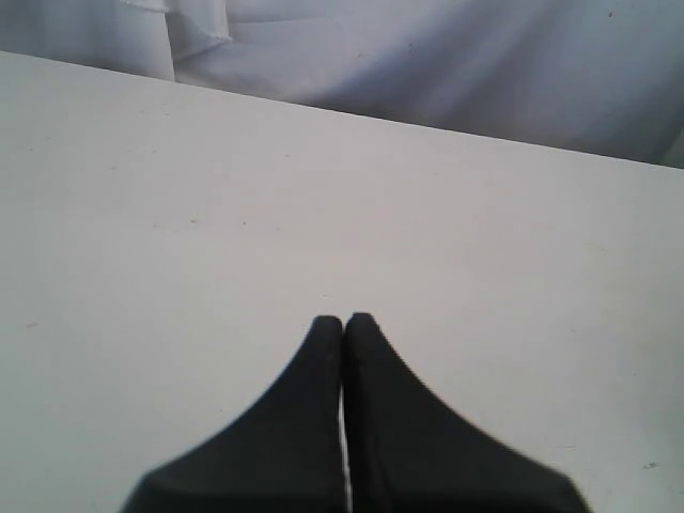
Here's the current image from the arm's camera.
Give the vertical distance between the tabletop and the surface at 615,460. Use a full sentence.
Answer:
Relative to the tabletop, the height of the surface at 615,460 is 0 millimetres.
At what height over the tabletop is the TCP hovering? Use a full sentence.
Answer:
To bring its tips level with the tabletop, the hand must descend 170 millimetres.
